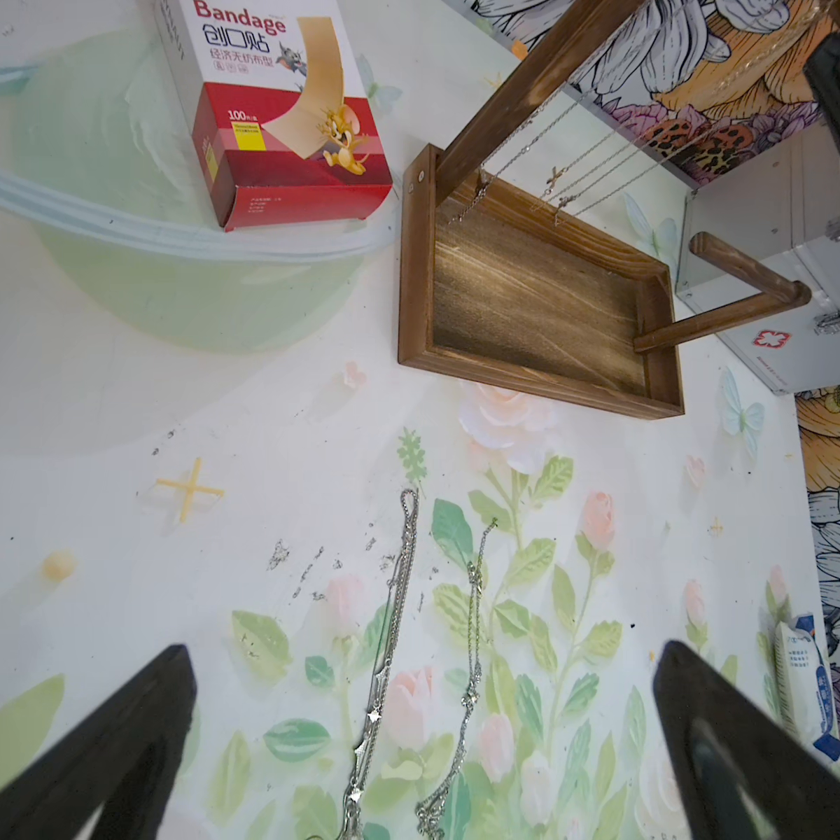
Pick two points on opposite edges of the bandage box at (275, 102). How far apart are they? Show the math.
Actual size: about 10.9 cm
Edges: (192, 129), (359, 77)
Size in pixels = sqrt((359 - 192)^2 + (129 - 77)^2) = 175 px
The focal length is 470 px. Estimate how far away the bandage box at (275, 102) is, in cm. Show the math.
Depth = focal length * actual size / size in pixels = 470 * 10.9 / 175 = 29.3 cm
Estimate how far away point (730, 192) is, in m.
0.567
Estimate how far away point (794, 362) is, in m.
0.598
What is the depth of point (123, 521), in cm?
23.6
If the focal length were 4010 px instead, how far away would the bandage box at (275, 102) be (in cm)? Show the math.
Depth = focal length * actual size / size in pixels = 4010 * 10.9 / 175 = 249.8 cm
